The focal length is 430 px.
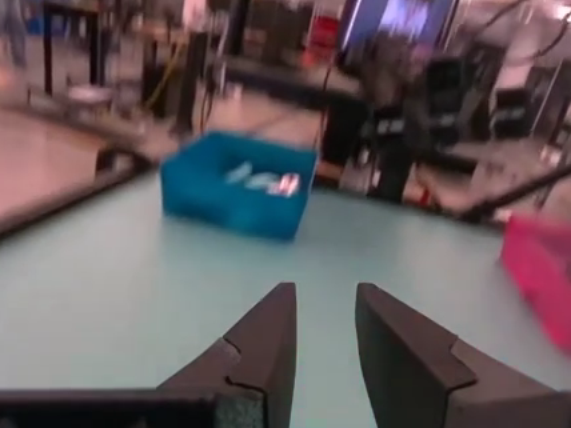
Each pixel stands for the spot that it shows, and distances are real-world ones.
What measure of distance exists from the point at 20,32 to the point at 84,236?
4.67 meters

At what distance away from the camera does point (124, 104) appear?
4.27 metres

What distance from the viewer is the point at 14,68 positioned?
4.22 metres

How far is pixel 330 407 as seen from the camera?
0.30 metres

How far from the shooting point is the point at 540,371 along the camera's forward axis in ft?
1.26

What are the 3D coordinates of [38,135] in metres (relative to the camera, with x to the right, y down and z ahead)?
(-1.856, -0.589, 3.246)

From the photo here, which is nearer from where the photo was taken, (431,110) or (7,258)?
(7,258)

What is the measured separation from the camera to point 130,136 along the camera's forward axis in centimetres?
363.9

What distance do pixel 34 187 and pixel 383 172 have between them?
236.8 cm

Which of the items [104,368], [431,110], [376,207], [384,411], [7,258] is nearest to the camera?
[384,411]

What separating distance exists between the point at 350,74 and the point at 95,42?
397.4 cm

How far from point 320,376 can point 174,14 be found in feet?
15.52

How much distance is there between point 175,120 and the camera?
12.907ft

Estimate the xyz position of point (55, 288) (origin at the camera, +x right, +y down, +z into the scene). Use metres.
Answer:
(-0.194, 0.063, 0.362)

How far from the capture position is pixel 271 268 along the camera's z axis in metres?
0.46

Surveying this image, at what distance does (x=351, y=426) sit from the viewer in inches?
11.34

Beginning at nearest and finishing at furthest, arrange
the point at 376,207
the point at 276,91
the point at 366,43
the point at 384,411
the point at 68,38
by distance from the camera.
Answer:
the point at 384,411
the point at 376,207
the point at 366,43
the point at 276,91
the point at 68,38

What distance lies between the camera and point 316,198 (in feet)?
2.26

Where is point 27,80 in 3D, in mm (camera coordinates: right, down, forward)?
(-2521, -1301, 4234)

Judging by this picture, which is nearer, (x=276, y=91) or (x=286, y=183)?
(x=286, y=183)

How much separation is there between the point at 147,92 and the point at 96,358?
426.0 cm

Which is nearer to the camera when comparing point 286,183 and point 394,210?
point 286,183

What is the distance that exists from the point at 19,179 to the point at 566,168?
274.4 cm
